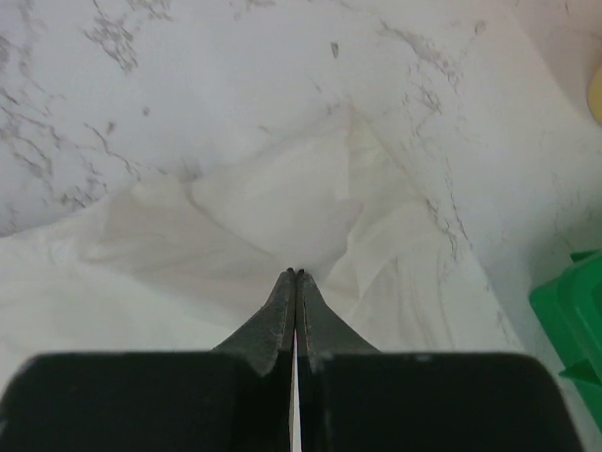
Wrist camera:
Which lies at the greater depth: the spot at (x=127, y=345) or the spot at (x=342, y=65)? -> The spot at (x=342, y=65).
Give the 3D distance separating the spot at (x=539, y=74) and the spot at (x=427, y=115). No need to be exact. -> 9 centimetres.
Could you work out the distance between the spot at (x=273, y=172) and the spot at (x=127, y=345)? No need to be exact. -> 14 centimetres.
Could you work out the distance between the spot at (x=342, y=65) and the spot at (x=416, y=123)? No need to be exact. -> 7 centimetres.
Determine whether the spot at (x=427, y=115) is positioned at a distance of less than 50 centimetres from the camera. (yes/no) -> Yes.
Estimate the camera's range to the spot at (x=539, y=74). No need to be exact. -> 28 centimetres.
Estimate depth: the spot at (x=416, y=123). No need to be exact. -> 27 centimetres.
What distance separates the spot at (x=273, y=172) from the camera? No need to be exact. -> 26 centimetres.
